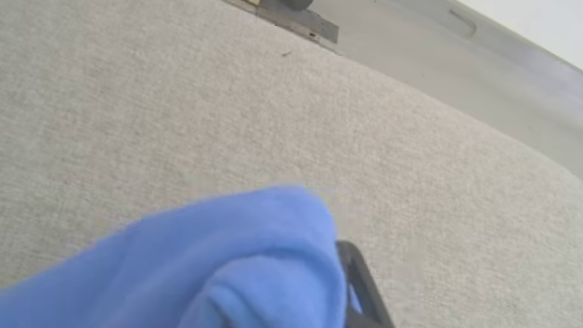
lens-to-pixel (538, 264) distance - 28.8 centimetres
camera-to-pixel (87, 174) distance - 19.0 centimetres
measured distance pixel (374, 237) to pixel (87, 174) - 13.9 centimetres
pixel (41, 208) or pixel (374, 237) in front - Pixel (41, 208)
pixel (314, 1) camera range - 91.9 centimetres
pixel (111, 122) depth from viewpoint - 20.7 centimetres
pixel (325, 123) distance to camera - 26.6 centimetres
